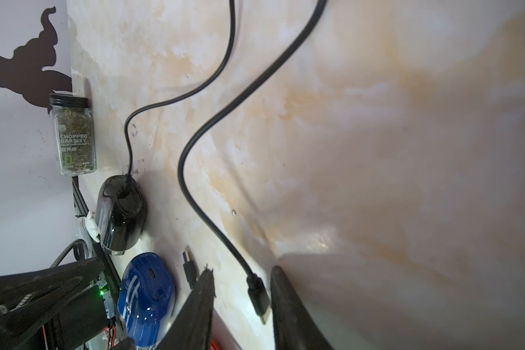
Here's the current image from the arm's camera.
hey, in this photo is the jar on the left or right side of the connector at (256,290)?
left
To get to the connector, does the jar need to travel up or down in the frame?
down
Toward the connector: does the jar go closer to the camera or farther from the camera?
closer
